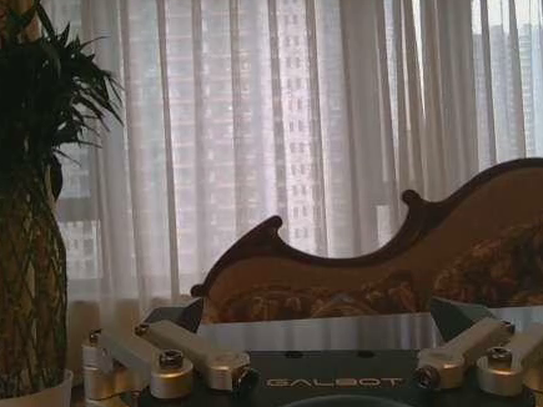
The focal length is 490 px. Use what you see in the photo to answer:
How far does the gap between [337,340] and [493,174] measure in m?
1.569

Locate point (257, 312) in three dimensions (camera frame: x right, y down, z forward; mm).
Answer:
(-45, 368, 1671)

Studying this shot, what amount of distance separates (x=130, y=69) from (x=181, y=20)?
36.3cm

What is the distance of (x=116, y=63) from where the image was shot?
2539mm

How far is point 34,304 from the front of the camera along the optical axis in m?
1.805

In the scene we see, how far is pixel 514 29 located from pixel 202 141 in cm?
175.5

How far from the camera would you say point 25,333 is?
1.778 meters

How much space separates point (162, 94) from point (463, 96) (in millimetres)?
1573

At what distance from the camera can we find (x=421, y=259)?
1.897 metres

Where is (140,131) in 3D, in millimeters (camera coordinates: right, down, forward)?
(-671, -369, 2544)

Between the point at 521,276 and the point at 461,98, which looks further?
the point at 461,98

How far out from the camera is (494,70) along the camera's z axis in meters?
2.539

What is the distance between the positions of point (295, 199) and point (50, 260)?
1.196 metres

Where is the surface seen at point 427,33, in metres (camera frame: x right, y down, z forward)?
(0.824, -0.901, 2.541)

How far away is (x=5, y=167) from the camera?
69.93 inches

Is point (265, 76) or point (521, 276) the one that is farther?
point (265, 76)

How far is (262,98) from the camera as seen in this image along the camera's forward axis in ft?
8.293

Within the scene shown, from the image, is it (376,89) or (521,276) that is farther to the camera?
(376,89)

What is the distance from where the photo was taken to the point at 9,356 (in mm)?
1774

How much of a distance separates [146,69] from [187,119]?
13.11 inches

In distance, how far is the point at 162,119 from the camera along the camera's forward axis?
2536mm
